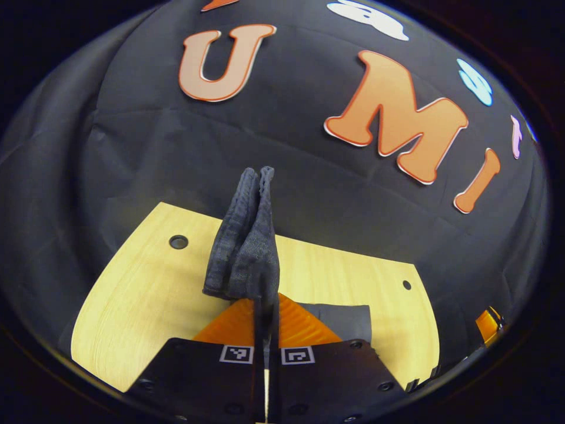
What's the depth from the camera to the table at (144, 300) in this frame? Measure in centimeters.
The table at (144, 300) has a depth from the camera of 29.3 cm.

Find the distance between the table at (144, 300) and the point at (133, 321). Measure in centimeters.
The segment joining the table at (144, 300) and the point at (133, 321) has a length of 6.8 cm.

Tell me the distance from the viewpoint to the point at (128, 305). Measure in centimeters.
The camera is separated from the point at (128, 305) by 26.0 cm.

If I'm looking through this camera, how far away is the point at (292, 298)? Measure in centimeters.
Relative to the camera, the point at (292, 298) sits at a depth of 46.6 cm.

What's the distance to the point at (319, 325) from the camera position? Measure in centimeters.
From the viewpoint of this photo, the point at (319, 325) is 9.3 cm away.

